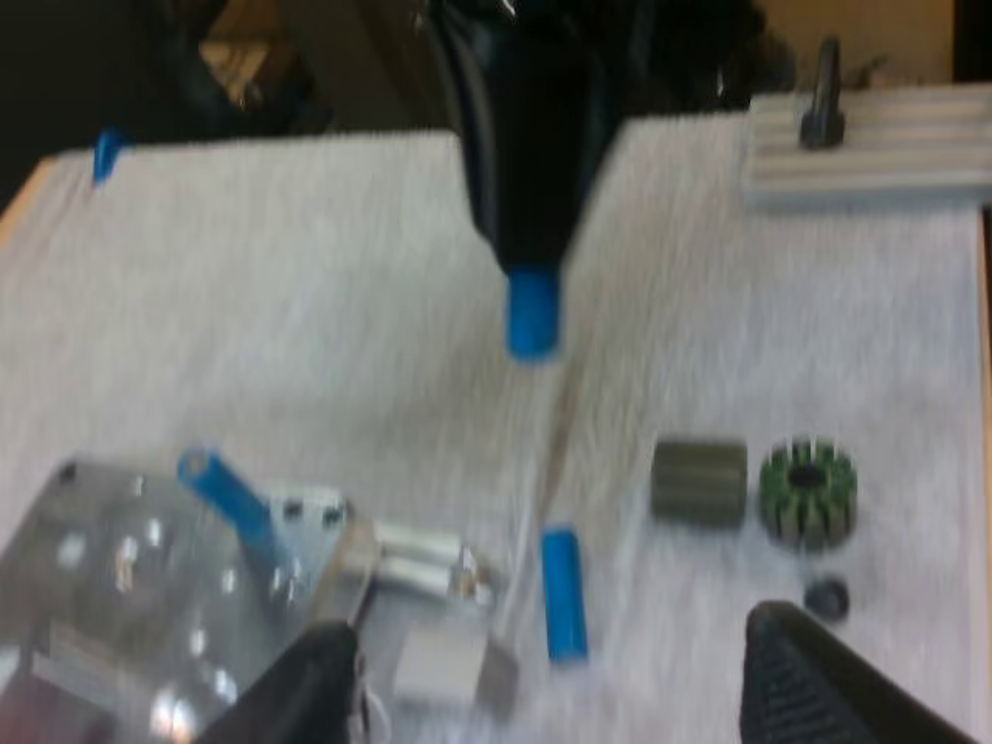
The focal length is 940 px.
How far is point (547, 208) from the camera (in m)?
0.24
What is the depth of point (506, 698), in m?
0.42
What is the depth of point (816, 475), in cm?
41.0
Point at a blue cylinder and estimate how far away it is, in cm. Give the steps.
Pixel: (560, 543)
Opposite edges: (559, 527), (568, 660)
Span in pixels = sqrt((568 - 559)**2 + (660 - 527)**2) = 133 px
Actual span ~ 6.4 cm
Depth = focal length * actual span / span in pixels = 940 * 6.4 / 133 = 45.2 cm
